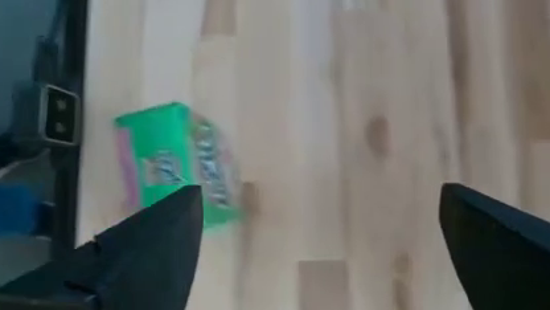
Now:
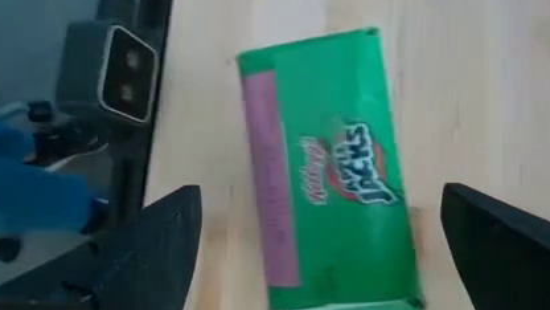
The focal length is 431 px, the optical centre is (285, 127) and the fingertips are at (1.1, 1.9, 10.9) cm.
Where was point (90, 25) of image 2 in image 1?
[29, 85]
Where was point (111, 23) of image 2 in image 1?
[45, 83]
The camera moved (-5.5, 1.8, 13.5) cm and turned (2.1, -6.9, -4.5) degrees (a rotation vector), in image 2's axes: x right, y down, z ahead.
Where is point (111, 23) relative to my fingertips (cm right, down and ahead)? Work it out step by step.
Same point in image 1: (45, 83)
Lens distortion: small
With the camera's turn undone = (45, 83) rotated by (-2.1, 6.9, 4.5) degrees = (113, 85)
Parallax in y = 85 - 23 = 62 px
Pixels from centre = 85 - 127 = -42 px
Depth = (focal length × move down - pixels from centre × move ahead) / parallax = (431 × 1.8 - (-42) × 13.5) / 62 = (775.8 - (-567)) / 62 = 1342.8 / 62 = 21.7 cm
Right of the camera = (x - centre x) × depth / focal length = (111 - 285) × 21.7 / 431 = -8.8 cm
Down from the camera = (y - centre y) × depth / focal length = (23 - 127) × 21.7 / 431 = -5.2 cm
Offset = (right, down, depth) - fingertips = (-8.8, -5.2, 21.7) - (1.1, 1.9, 10.9) = (-9.9, -7.1, 10.8) cm
Between the fingers? no
